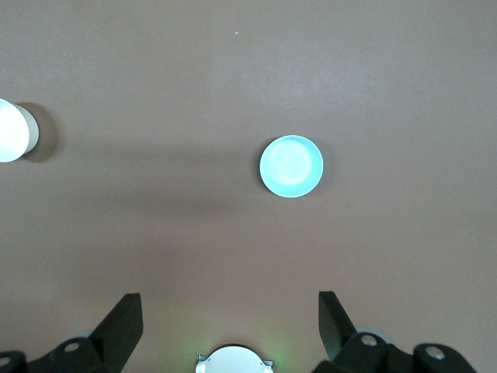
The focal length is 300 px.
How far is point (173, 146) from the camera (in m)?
0.606
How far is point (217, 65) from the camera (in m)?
0.566
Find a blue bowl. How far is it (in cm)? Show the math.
Position in the image: (292, 158)
Edge pixels: (260, 166), (322, 166)
Size in pixels = 322 - 260 = 62 px
Real size: about 12.0 cm
Distance from the camera = focal length * real size / size in pixels = 300 * 12.0 / 62 = 58.1 cm
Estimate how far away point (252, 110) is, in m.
0.585
